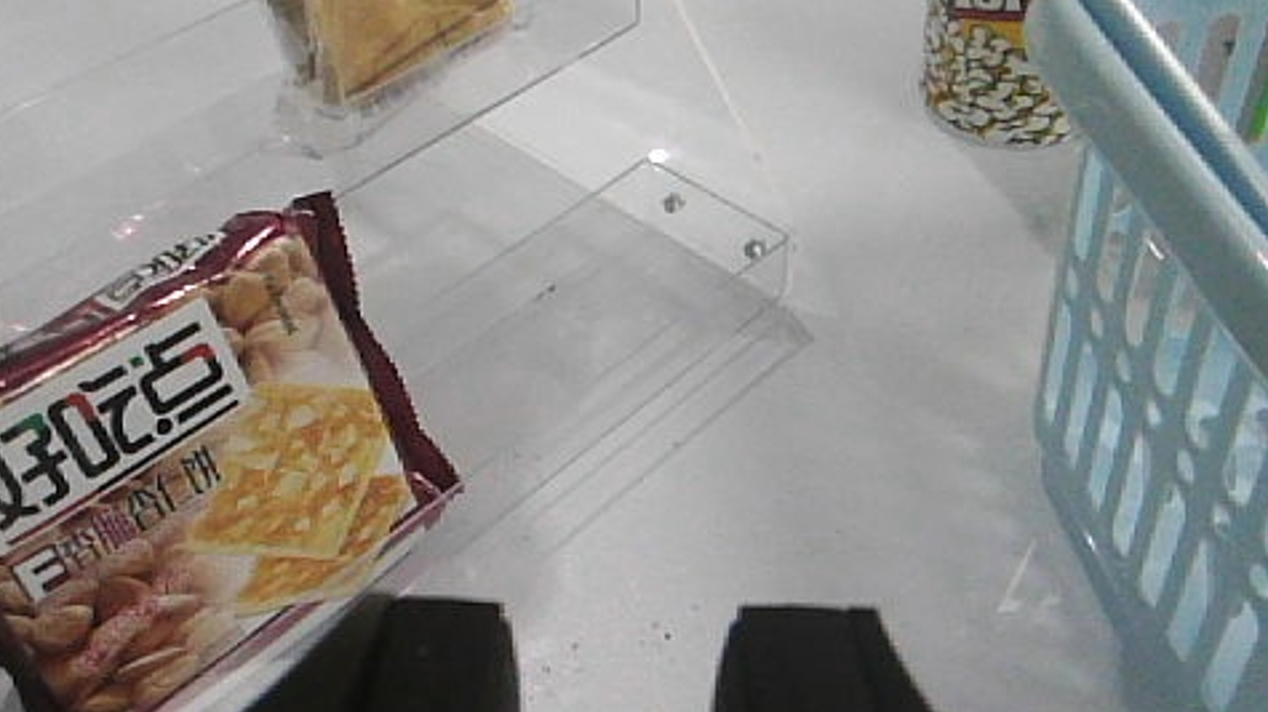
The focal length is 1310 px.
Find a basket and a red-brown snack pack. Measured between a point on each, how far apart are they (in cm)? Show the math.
Basket: at (1253, 49), depth ≈ 40.1 cm
Red-brown snack pack: at (198, 460), depth ≈ 36.9 cm
Difference in the image plane ≈ 33.4 cm
Depth difference = 40.1 - 36.9 = 3.2 cm
Distance = √(difference in the image plane² + depth difference²) = √(33.4² + 3.2²) = 33.6 cm
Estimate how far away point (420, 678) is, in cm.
10.1
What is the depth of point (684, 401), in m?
0.500
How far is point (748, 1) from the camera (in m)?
0.702
